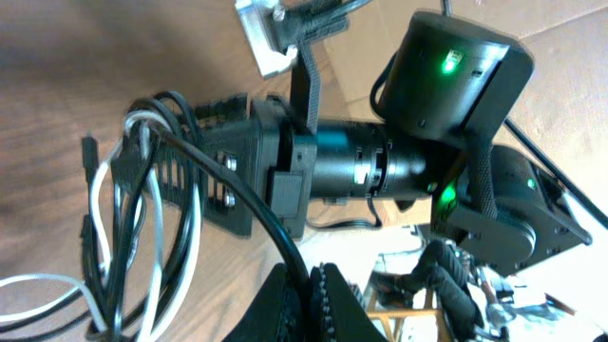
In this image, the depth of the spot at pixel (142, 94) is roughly 35.3 cm.
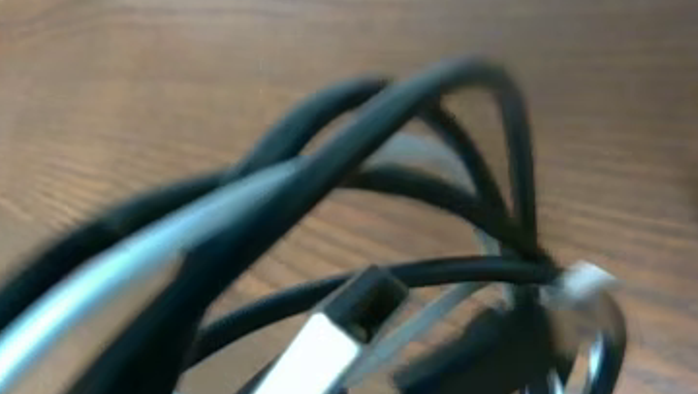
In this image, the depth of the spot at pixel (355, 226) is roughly 34.4 cm.
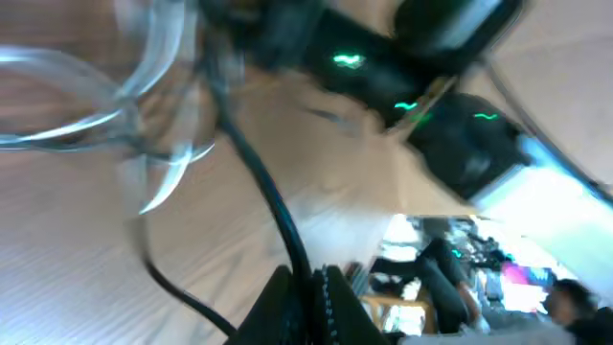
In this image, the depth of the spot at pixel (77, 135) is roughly 24.6 cm.
